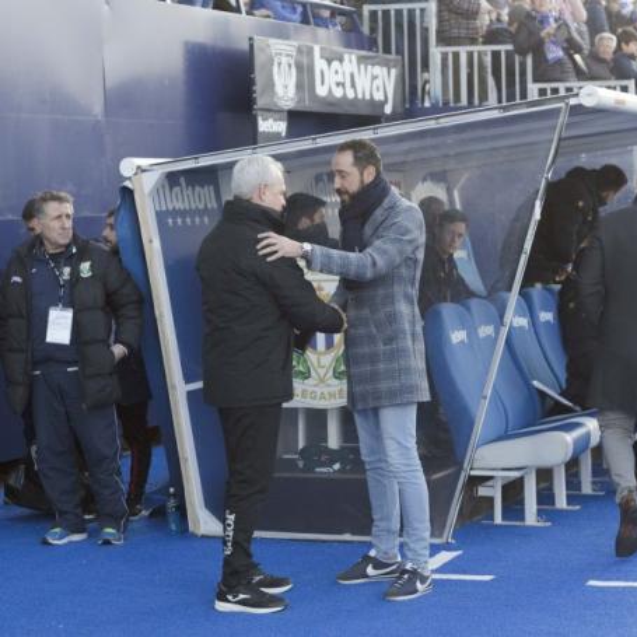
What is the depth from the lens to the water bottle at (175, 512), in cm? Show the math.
Opposite edges: (168, 487), (178, 534)
Real span parallel to the image plane: about 24.0 cm
Span in the image = sqrt((178 - 168)^2 + (534 - 487)^2) = 48 px
Focal length: about 1580 px
Depth = focal length * real span / span in the image = 1580 * 24.0 / 48 = 790.0 cm
